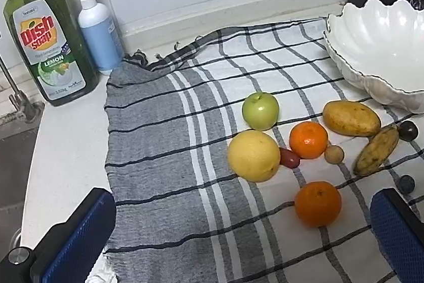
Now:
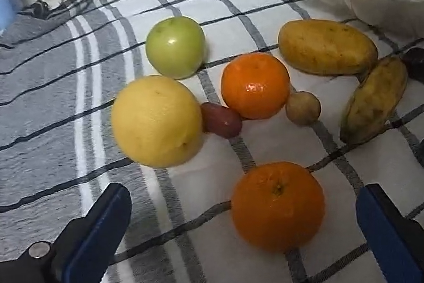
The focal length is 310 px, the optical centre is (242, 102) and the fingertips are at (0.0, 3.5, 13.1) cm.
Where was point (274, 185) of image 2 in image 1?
[318, 191]
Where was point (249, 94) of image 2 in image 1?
[305, 145]
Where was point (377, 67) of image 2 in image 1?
[379, 133]
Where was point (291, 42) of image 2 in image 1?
[331, 116]
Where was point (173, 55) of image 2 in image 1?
[261, 117]
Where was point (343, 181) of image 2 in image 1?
[353, 196]
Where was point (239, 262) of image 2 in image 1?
[295, 232]
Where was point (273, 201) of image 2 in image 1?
[317, 199]
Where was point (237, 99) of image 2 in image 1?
[298, 147]
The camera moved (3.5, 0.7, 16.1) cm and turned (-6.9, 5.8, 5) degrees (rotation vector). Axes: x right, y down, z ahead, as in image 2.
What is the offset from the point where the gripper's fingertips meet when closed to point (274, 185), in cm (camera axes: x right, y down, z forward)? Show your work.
Match in image 1: (318, 191)
Lens distortion: too large to triangulate
Estimated depth ≈ 14.2 cm
Right of the camera = (x - centre x) * depth / focal length = (274 - 242) * 14.2 / 310 = 1.5 cm
Down from the camera = (y - centre y) * depth / focal length = (185 - 102) * 14.2 / 310 = 3.8 cm
Offset = (right, down, depth) - fingertips = (1.5, 3.8, 14.2) - (0.0, 3.5, 13.1) = (1.5, 0.3, 1.1) cm
If I closed now, would that point be between the fingertips? maybe
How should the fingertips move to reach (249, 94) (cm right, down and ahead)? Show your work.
Match in image 1: (305, 145)
Lens distortion: too large to triangulate
Estimated depth ≈ 19.5 cm
Right of the camera = (x - centre x) * depth / focal length = (249 - 242) * 19.5 / 310 = 0.4 cm
Down from the camera = (y - centre y) * depth / focal length = (94 - 102) * 19.5 / 310 = -0.5 cm
Offset = (right, down, depth) - fingertips = (0.4, -0.5, 19.5) - (0.0, 3.5, 13.1) = (0.4, -4.0, 6.4) cm
If I closed now, would that point be between the fingertips? no
